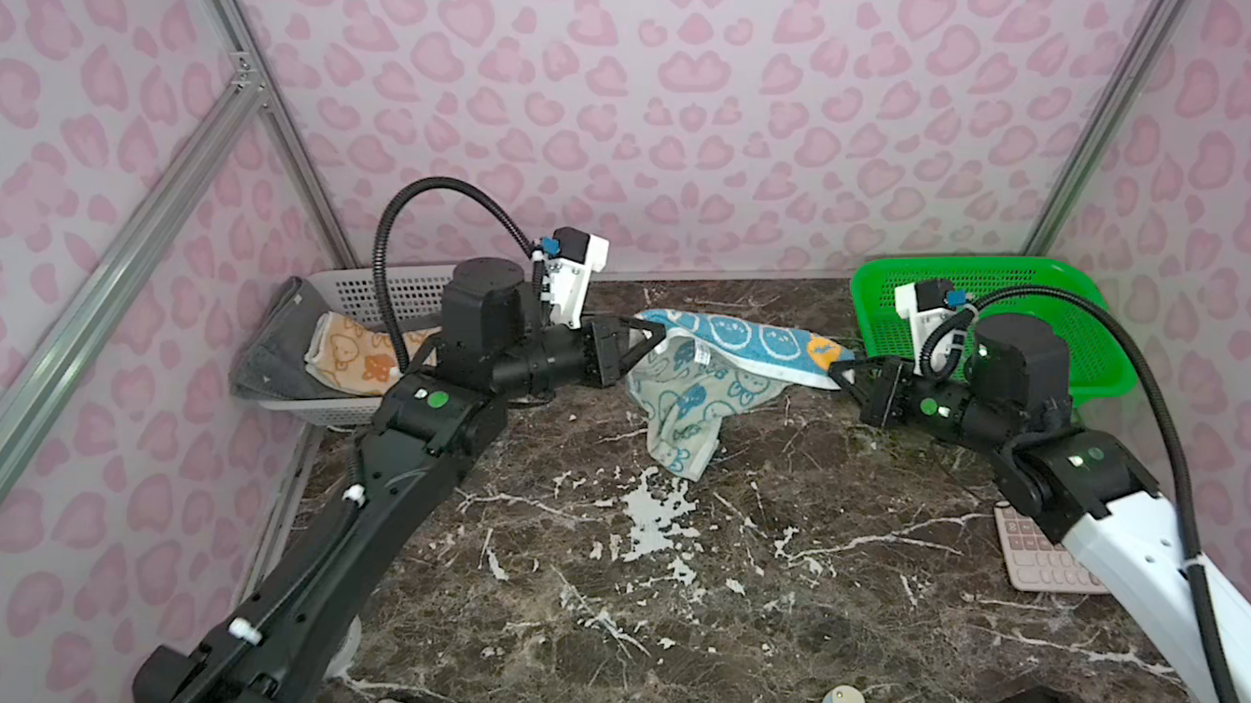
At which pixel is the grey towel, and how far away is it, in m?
(272, 362), 0.948 m
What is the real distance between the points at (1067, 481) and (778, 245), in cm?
77.1
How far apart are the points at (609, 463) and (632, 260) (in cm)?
41.4
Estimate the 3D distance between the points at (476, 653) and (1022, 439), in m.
0.653
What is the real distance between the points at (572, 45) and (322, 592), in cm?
77.1
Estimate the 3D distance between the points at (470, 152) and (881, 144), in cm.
63.2
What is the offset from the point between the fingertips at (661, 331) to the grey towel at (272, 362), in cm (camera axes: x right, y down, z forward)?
-52.6, 4.0, 24.5
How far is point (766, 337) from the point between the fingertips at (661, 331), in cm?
11.3
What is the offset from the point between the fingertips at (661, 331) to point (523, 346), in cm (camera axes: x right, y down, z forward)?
-12.1, 1.4, -9.6
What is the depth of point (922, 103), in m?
1.022
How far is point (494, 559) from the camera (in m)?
0.908
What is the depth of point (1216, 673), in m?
0.411
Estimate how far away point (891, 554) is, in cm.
91.0
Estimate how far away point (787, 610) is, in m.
0.863
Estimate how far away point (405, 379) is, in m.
0.547
